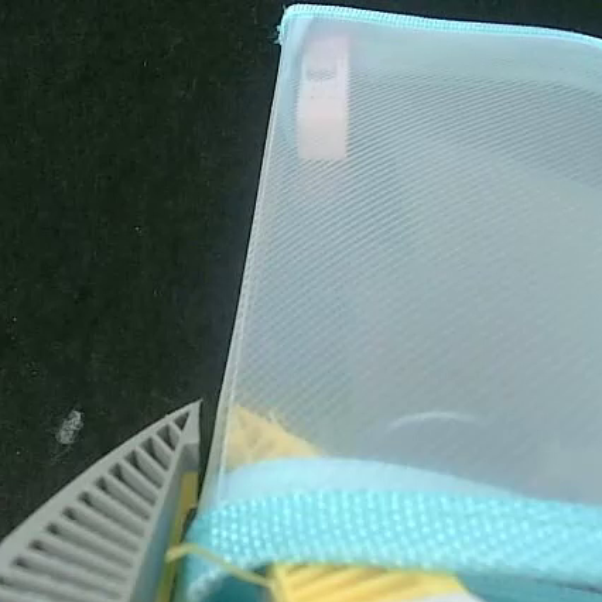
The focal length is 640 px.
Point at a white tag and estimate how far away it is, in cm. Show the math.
Location: (321, 113)
Edge pixels: (298, 98), (346, 98)
Apparent size = 346 - 298 = 48 px
Physical size ≈ 1.7 cm
Distance from the camera = focal length · physical size / apparent size = 640 · 1.7 / 48 = 22.7 cm
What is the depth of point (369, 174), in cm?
22.7
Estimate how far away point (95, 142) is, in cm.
24.5
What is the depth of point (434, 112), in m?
0.233
